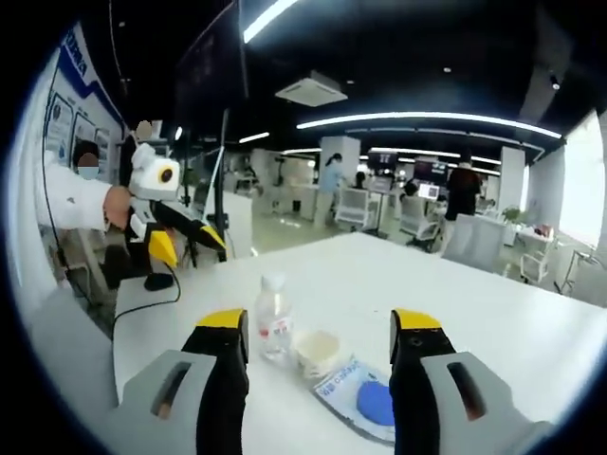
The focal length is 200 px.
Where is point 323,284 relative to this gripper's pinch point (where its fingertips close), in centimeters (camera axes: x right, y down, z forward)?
(1.6, 14.0, 46.2)

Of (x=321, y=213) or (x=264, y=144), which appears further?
(x=264, y=144)

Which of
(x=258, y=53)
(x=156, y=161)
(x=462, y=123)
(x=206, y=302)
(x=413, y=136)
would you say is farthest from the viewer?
(x=413, y=136)

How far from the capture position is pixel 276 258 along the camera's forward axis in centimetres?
74.2

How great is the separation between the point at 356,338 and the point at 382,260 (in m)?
0.481

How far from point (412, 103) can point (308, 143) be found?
3289 millimetres

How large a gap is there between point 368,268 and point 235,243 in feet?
5.642

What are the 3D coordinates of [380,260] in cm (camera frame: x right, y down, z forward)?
(27.5, 16.5, 79.8)

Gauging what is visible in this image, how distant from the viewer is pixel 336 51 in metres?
1.938

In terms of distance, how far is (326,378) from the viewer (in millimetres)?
251

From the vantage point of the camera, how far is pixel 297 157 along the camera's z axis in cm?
556.0

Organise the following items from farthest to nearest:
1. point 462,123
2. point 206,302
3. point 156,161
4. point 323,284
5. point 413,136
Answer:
point 413,136 > point 462,123 > point 323,284 > point 206,302 > point 156,161

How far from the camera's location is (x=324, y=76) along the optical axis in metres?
2.554

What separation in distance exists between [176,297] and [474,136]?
6.123m

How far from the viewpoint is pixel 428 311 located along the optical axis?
0.447 metres

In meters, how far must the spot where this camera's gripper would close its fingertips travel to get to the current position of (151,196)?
0.279

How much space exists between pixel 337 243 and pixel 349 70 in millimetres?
2818

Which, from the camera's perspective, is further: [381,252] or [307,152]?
[307,152]

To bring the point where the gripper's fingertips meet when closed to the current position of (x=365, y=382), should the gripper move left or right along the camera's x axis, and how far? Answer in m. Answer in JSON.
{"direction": "right", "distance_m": 0.073}

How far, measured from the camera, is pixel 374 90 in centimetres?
294.5

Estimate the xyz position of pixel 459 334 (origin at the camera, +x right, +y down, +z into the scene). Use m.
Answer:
(0.355, 0.280, 0.337)

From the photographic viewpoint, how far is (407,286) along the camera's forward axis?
22.95 inches

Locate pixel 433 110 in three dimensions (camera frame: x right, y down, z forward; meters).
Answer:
(2.443, -2.268, 3.135)

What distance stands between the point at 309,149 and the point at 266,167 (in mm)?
1361

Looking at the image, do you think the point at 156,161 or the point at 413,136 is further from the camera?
the point at 413,136

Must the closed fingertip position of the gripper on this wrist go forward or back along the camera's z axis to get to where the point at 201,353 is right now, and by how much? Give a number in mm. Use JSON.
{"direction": "back", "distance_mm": 72}

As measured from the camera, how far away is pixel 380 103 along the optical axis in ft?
11.436
